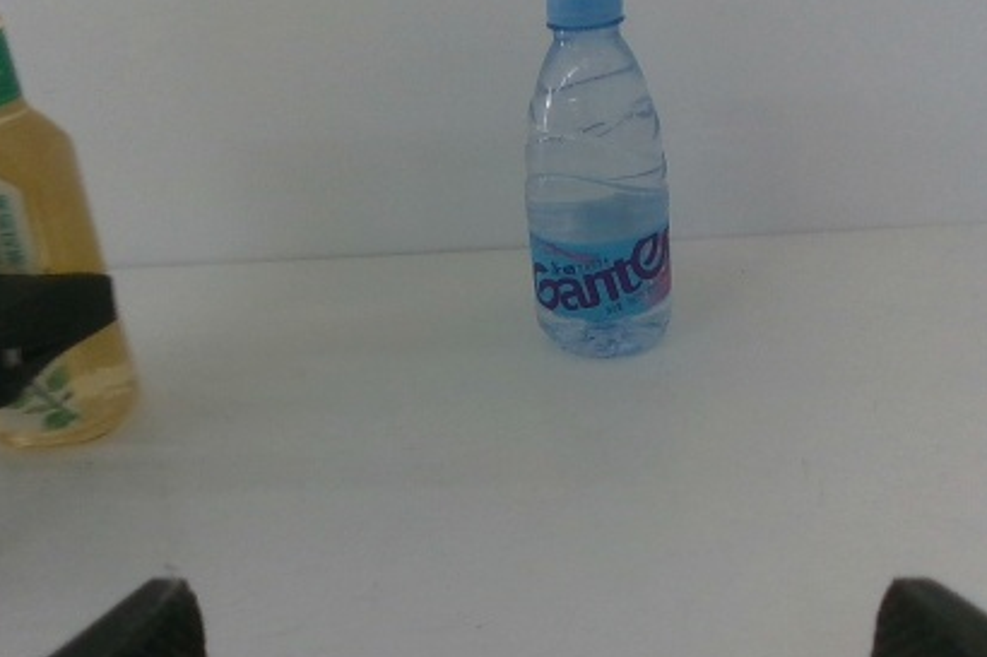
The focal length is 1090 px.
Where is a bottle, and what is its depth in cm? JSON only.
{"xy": [600, 222], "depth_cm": 47.8}
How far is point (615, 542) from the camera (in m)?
0.40
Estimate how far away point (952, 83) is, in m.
0.57
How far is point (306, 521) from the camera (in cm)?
42.4
